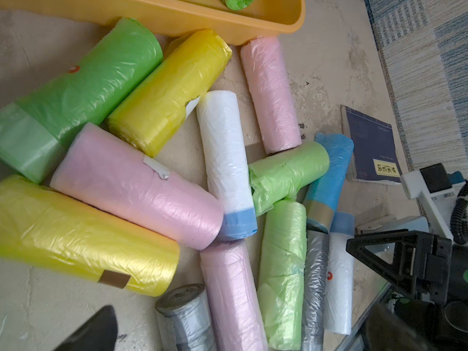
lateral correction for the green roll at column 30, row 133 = left: 139 mm
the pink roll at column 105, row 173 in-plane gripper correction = left: 97 mm / up: 5 mm
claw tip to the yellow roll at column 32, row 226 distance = 144 mm
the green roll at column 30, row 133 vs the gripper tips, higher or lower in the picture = higher
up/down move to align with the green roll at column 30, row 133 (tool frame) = up: 33 mm
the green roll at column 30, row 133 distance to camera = 165 mm
